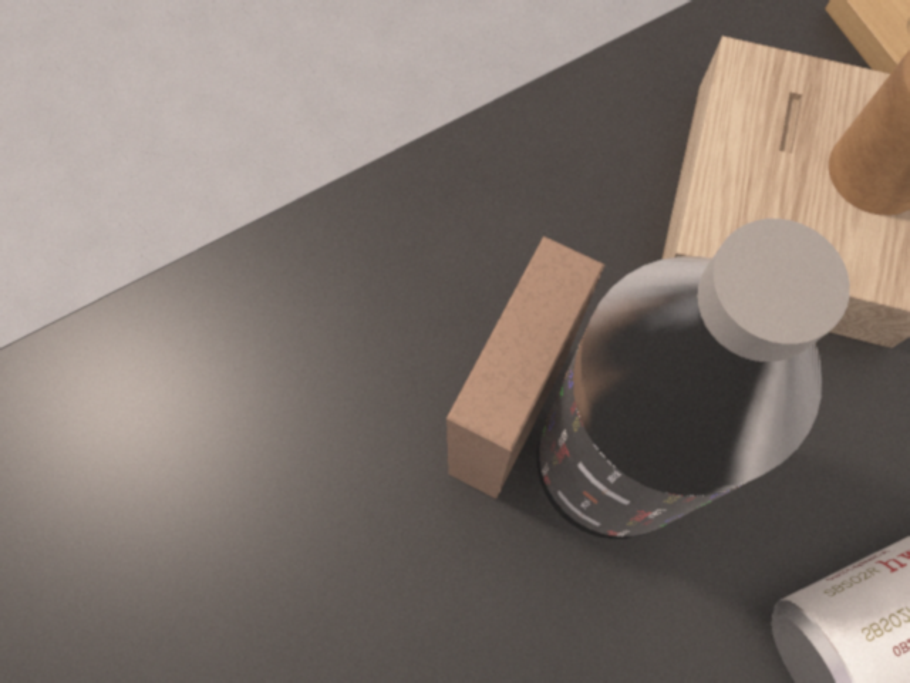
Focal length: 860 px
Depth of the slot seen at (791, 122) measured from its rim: 0.5cm
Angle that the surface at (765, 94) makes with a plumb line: 90°
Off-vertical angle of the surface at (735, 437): 27°
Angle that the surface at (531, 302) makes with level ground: 0°
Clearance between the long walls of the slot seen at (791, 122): 0.6cm
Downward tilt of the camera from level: 71°
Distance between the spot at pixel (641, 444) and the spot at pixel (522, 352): 6.8cm
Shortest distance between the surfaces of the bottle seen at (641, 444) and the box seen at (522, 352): 0.5cm
